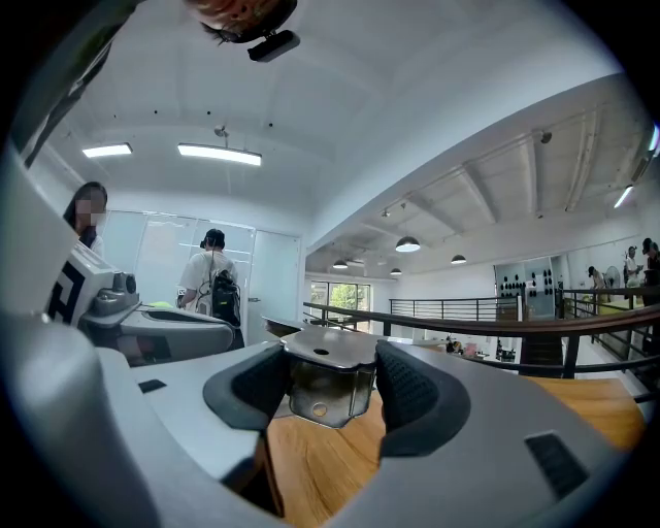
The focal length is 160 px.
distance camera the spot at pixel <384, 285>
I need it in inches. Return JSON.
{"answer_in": 289.2}

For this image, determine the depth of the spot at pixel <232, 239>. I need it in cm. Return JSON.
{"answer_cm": 259.7}

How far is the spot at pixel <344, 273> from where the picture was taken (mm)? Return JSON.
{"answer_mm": 6657}

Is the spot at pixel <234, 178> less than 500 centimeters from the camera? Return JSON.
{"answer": true}

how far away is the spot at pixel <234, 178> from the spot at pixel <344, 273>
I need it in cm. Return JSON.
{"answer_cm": 522.5}

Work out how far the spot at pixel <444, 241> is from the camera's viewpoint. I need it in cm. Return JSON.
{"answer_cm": 538.5}

